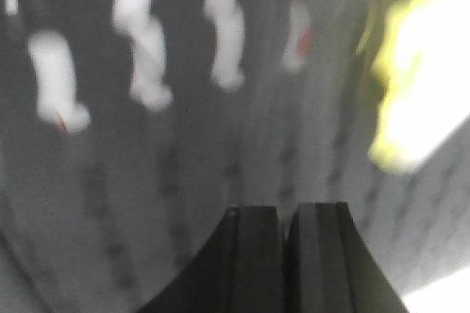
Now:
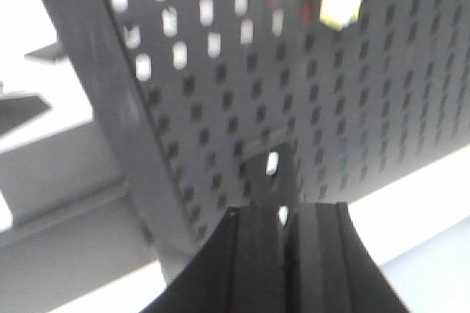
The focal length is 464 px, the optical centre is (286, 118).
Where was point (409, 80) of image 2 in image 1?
[446, 195]
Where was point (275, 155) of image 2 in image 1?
hidden
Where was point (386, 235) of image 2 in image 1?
out of view
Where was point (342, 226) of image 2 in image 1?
on the gripper
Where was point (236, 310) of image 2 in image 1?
on the gripper
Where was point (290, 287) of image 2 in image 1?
on the gripper
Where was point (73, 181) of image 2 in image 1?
out of view
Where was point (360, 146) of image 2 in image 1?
hidden
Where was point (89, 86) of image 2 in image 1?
out of view
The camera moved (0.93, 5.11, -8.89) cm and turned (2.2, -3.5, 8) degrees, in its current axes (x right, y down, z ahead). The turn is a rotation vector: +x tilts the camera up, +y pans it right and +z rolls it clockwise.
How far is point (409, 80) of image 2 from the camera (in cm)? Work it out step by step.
In image 1: (446, 195)
Lens distortion: small
With the camera's turn undone = (446, 195) rotated by (-2.2, 3.5, -8) degrees = (490, 190)
Disparity in y = 190 - 80 = 110 px
Pixels from centre = 190 - 118 = 72 px
Depth = (focal length * move down - pixels from centre * move ahead) / disparity = (464 * 5.11 - 72 * (-8.89)) / 110 = (2371.04 - (-640.08)) / 110 = 3011.12 / 110 = 27.4 cm
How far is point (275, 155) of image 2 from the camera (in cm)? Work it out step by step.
In image 1: hidden, so can't triangulate
Estimated depth: about 25.1 cm
